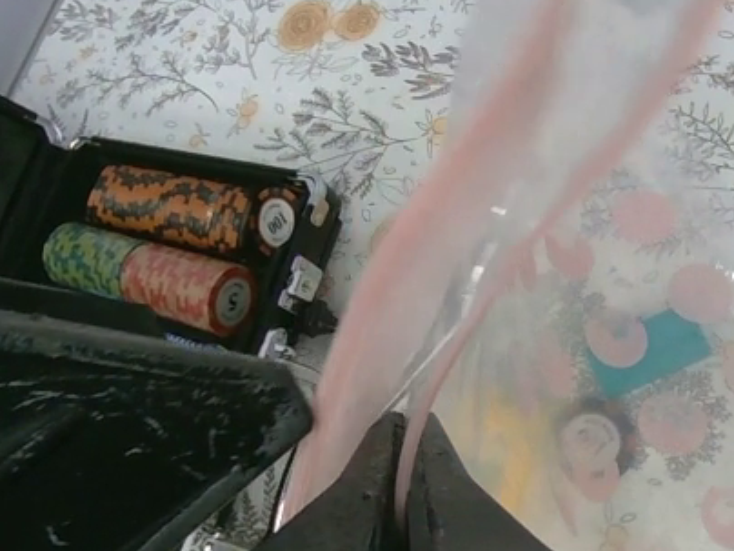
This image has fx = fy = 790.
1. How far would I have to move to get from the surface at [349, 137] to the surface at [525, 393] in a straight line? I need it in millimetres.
Taking depth into account, the surface at [349, 137] and the surface at [525, 393] are 194 millimetres apart.
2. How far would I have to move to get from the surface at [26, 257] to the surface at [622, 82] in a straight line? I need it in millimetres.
Taking depth into account, the surface at [26, 257] and the surface at [622, 82] are 372 millimetres apart.
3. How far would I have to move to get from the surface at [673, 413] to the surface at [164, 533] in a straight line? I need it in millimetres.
Taking depth into account, the surface at [673, 413] and the surface at [164, 533] are 280 millimetres apart.
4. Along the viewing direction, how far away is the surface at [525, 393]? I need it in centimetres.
The surface at [525, 393] has a depth from the camera of 36.9 centimetres.
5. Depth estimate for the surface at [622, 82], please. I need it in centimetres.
The camera sees the surface at [622, 82] at a depth of 40.9 centimetres.
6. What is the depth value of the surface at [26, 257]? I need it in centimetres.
The range from the camera to the surface at [26, 257] is 50.9 centimetres.
